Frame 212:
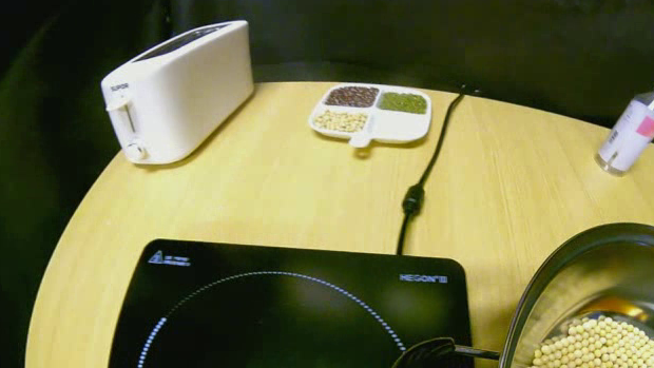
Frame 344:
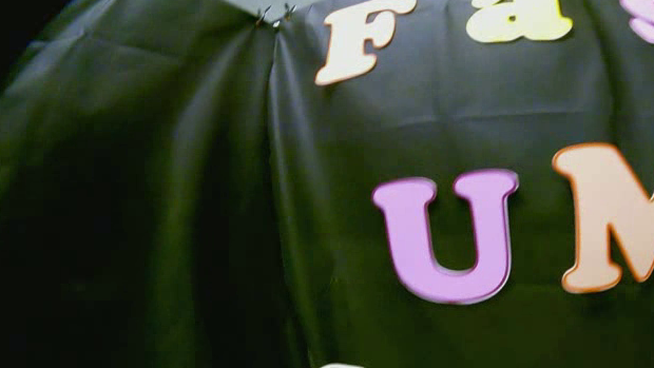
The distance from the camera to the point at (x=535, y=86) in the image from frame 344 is fifty-four centimetres.
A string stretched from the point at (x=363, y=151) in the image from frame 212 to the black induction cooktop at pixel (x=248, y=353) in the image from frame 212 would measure thirty centimetres.
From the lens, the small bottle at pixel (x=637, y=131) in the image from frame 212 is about thirty-three centimetres away.
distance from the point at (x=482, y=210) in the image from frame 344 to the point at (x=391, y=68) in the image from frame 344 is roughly forty-two centimetres
